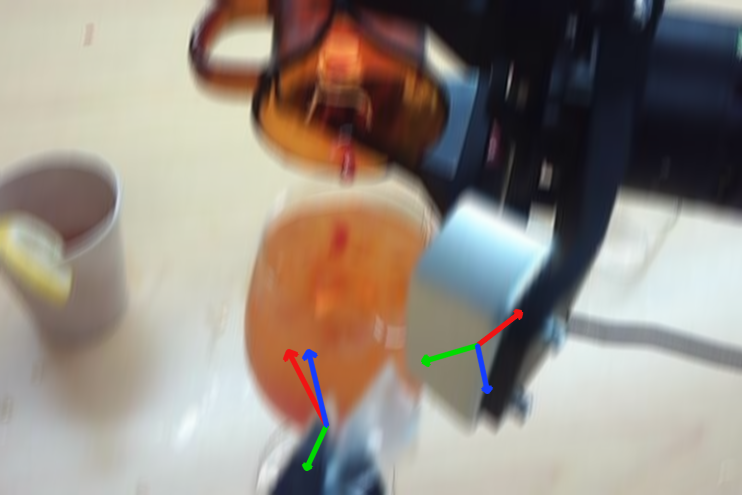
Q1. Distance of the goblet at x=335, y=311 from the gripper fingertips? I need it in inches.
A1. ~5.0 inches

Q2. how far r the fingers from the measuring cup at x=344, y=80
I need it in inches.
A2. ~5.3 inches

